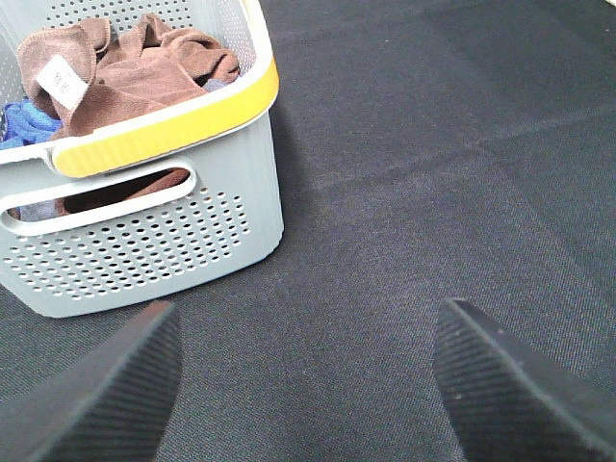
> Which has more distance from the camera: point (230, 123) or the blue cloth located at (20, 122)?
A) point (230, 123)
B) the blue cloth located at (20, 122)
B) the blue cloth located at (20, 122)
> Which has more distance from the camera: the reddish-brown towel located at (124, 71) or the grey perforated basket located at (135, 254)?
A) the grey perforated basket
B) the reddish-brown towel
B) the reddish-brown towel
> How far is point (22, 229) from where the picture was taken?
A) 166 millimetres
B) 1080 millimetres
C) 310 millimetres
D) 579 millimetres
C) 310 millimetres
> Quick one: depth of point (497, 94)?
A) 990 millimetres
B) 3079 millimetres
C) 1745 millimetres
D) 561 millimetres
D) 561 millimetres
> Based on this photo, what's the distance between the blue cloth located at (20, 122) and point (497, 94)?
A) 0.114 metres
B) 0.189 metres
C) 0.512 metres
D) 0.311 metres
C) 0.512 metres
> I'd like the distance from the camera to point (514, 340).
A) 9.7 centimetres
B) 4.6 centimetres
A) 9.7 centimetres
